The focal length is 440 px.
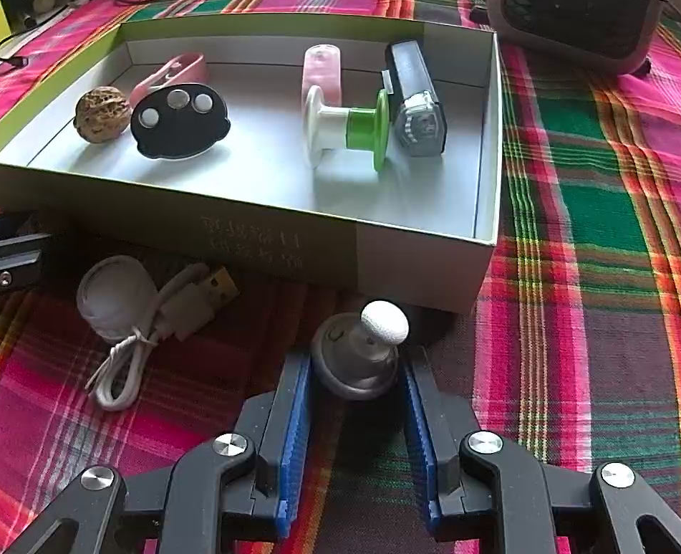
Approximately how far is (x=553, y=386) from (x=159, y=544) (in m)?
0.12

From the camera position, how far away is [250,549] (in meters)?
0.10

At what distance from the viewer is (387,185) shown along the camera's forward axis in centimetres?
17.2

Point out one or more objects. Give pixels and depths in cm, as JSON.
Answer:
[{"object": "metal knob", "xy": [354, 364], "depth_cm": 11.4}]

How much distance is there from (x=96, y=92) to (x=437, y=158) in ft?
0.56

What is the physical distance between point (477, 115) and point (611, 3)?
0.13m

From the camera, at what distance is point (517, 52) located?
246mm

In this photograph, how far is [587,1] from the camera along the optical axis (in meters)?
0.20

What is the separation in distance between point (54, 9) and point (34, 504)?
61.9cm

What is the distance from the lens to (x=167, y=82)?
0.20 metres

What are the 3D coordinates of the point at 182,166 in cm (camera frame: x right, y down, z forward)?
(-7.2, -4.9, 18.6)

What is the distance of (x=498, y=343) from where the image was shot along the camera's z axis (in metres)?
0.13

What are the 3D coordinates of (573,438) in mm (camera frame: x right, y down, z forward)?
(69, 49, 112)

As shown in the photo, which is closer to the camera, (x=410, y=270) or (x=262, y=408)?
(x=262, y=408)

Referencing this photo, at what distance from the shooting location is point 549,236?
15.7 centimetres

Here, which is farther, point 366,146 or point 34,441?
point 366,146

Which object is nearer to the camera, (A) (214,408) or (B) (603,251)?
(A) (214,408)

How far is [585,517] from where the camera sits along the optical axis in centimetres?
6.3
